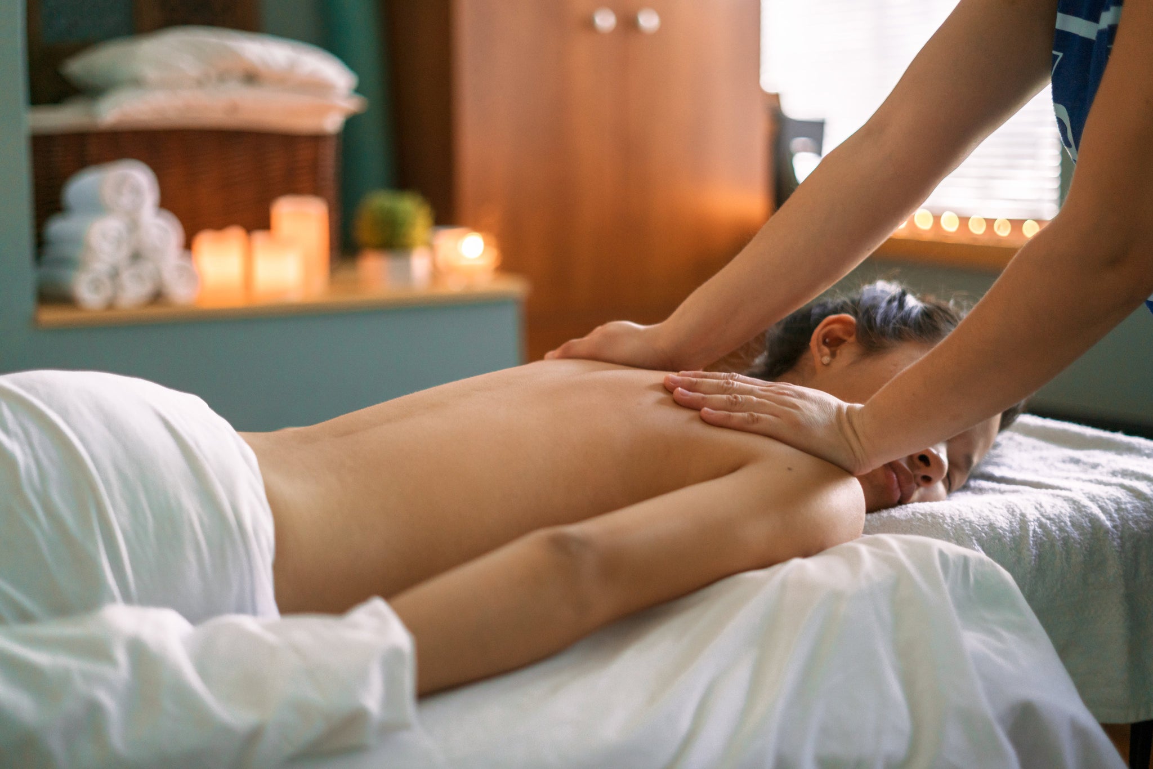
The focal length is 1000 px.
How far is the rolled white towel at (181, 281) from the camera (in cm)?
229.5
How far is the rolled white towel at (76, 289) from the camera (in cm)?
220.3
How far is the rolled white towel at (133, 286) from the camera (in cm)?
225.0
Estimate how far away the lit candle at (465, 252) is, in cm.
272.1
